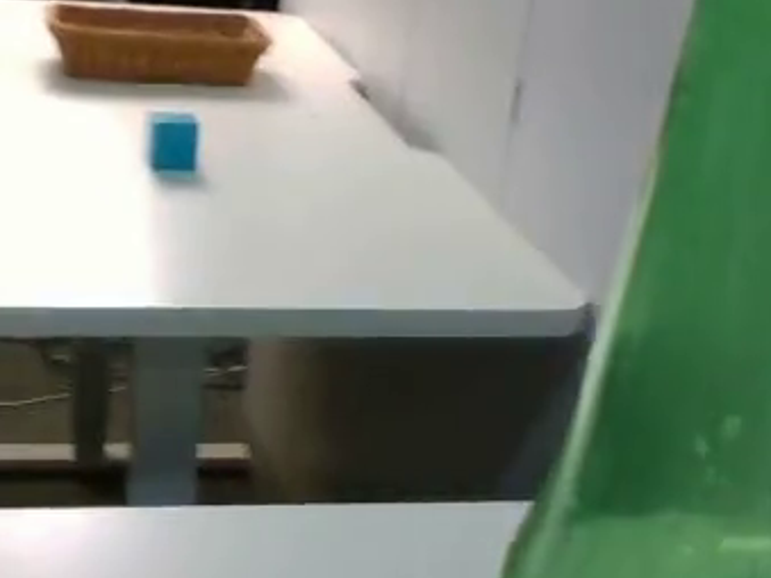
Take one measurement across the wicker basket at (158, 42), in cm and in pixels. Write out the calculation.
Real span ≈ 28.5 cm
Edge pixels: (56, 39), (262, 52)
Apparent span = √((262 - 56)² + (52 - 39)²) = 206 px
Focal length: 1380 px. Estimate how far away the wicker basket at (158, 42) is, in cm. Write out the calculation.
Depth = focal length × real span / apparent span = 1380 × 28.5 / 206 = 190.9 cm
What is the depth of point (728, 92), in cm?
8.2
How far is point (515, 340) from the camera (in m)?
1.25
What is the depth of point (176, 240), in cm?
130.5
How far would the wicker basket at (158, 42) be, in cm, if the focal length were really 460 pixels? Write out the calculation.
Depth = focal length × real span / apparent span = 460 × 28.5 / 206 = 63.6 cm
